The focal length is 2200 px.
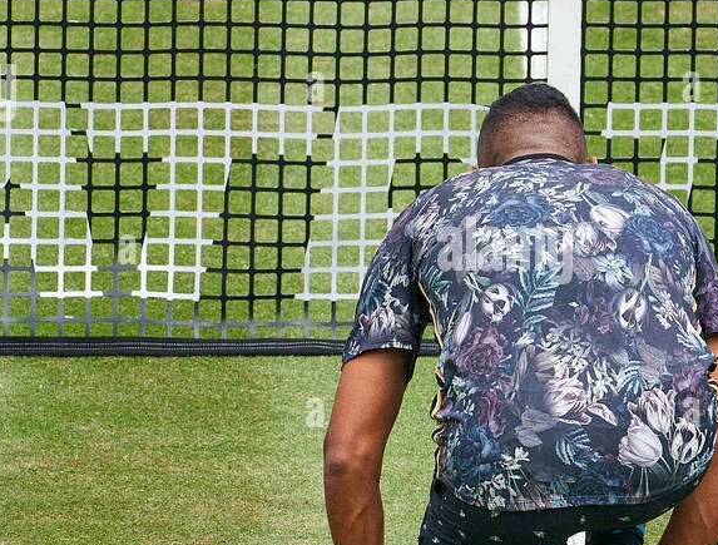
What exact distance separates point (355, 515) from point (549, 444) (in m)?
0.57

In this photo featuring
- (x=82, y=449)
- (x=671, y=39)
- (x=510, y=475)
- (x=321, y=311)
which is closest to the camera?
(x=510, y=475)

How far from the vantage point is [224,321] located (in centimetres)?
883

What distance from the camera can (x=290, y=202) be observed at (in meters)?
10.3

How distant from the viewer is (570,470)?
532 centimetres

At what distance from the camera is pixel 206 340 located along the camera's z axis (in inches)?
343

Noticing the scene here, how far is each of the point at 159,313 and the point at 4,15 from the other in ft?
13.1

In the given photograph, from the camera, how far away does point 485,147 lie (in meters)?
6.04

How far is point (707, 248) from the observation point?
19.2 feet

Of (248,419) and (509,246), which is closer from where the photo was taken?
(509,246)

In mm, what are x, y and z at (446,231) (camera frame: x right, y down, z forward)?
(225, -106, 5633)

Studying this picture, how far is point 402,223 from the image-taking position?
579 centimetres

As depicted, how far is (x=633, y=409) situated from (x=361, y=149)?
4.00 m

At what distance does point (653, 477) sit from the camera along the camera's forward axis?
5378mm

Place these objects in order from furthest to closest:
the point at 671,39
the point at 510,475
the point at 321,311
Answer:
the point at 671,39 → the point at 321,311 → the point at 510,475

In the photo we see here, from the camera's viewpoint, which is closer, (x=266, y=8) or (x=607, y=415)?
(x=607, y=415)

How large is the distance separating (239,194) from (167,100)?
156 cm

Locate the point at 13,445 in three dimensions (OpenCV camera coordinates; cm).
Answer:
(-119, 60, 770)

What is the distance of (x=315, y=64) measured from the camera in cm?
1165

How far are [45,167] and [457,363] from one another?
521 cm

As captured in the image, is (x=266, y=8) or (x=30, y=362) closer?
(x=30, y=362)

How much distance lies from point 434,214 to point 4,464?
2.45 meters

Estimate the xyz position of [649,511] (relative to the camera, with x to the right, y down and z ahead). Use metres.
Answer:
(0.72, 0.60, 5.45)
